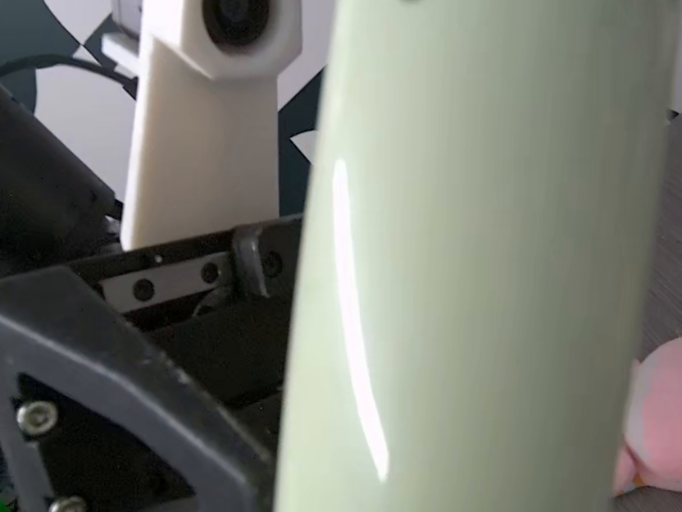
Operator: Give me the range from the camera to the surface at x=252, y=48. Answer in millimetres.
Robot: Approximately 159 millimetres.
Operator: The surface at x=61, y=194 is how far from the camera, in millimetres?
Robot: It's 212 millimetres away.
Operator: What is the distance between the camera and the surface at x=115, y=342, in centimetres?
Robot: Maybe 11.3 centimetres.
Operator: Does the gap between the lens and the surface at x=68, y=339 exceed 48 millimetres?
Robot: Yes.
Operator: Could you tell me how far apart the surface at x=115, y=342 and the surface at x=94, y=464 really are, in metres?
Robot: Around 0.033 metres.
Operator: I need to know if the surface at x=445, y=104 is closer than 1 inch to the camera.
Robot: No.
